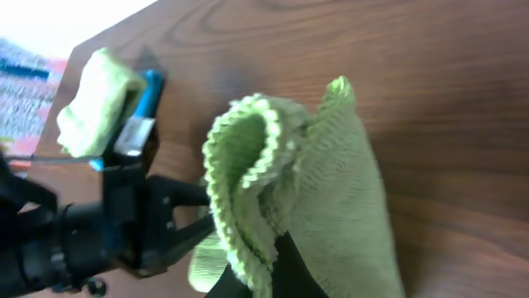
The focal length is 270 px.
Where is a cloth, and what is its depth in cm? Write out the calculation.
Pixel: (112, 86)
Edges: (72, 156), (123, 64)
Size in pixels = √((123 - 72)² + (156 - 64)²) = 105 px
Physical size ≈ 15.3 cm
Depth = focal length · physical size / size in pixels = 270 · 15.3 / 105 = 39.3 cm
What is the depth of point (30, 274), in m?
0.18
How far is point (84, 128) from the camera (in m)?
0.39
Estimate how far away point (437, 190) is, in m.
0.17
